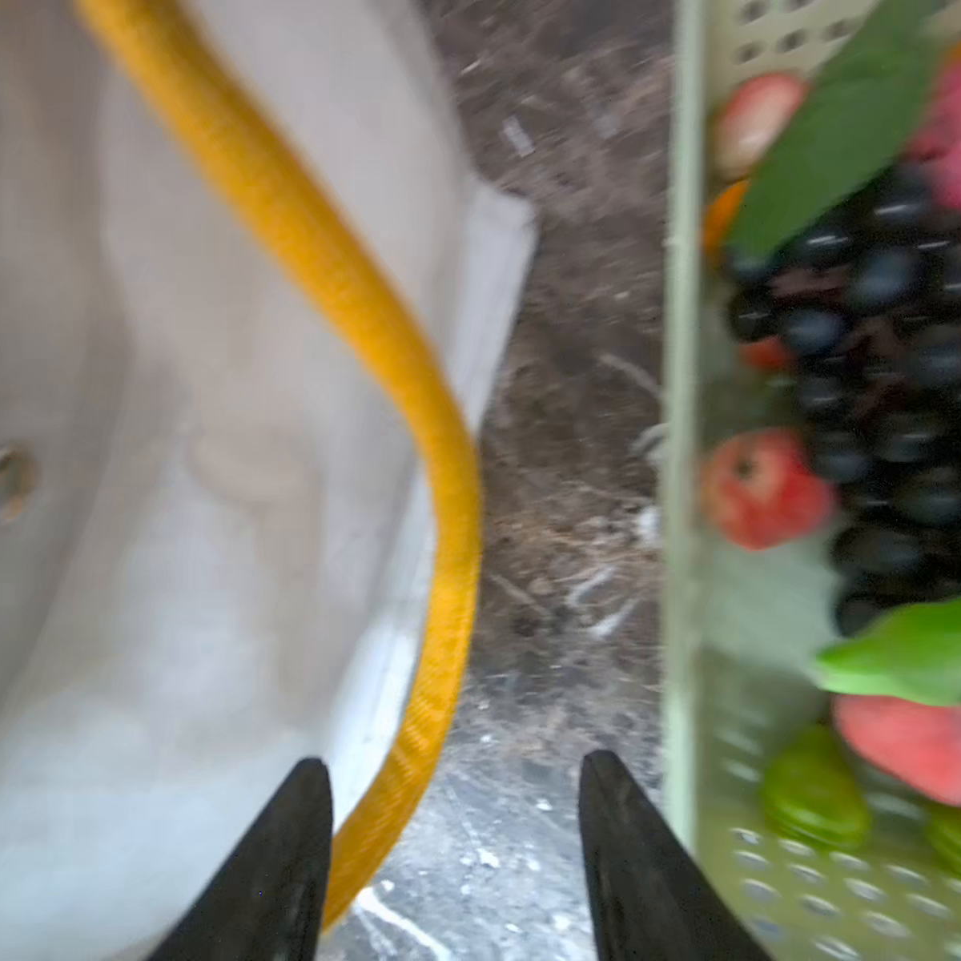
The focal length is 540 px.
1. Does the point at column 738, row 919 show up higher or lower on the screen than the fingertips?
lower
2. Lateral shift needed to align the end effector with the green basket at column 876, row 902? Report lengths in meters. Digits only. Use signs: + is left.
-0.124
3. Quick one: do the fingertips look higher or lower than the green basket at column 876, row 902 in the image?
higher
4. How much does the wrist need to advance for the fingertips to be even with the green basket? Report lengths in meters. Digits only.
0.025
